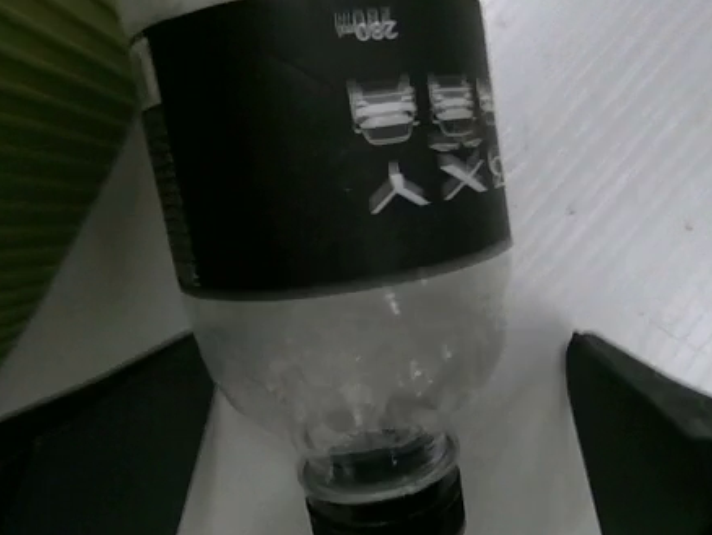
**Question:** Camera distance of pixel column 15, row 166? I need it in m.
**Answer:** 0.118 meters.

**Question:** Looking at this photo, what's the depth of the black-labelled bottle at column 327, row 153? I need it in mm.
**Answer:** 88 millimeters.

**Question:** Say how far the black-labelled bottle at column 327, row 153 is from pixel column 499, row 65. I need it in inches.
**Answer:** 2.9 inches.

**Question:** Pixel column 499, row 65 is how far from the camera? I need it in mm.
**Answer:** 143 millimeters.

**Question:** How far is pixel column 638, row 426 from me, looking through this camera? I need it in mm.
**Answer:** 103 millimeters.

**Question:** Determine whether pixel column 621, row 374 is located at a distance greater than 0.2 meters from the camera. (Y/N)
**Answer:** N.

